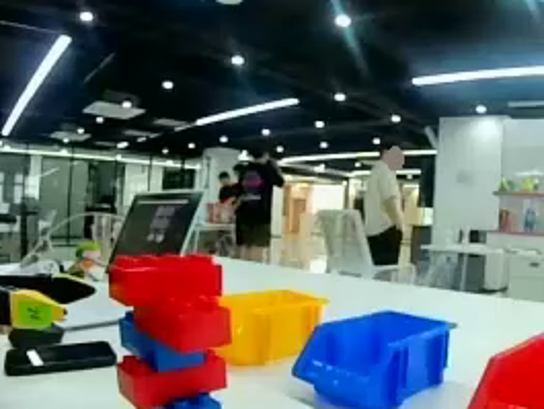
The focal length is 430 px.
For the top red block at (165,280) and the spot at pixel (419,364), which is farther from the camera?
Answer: the spot at pixel (419,364)
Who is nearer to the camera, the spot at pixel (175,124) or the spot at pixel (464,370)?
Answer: the spot at pixel (464,370)
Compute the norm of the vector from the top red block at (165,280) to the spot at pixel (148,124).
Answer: roughly 5941 millimetres
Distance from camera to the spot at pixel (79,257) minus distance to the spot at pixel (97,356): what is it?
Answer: roughly 746 millimetres
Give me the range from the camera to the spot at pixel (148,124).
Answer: roughly 5811 millimetres
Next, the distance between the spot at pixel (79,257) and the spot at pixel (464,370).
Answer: roughly 1175 millimetres
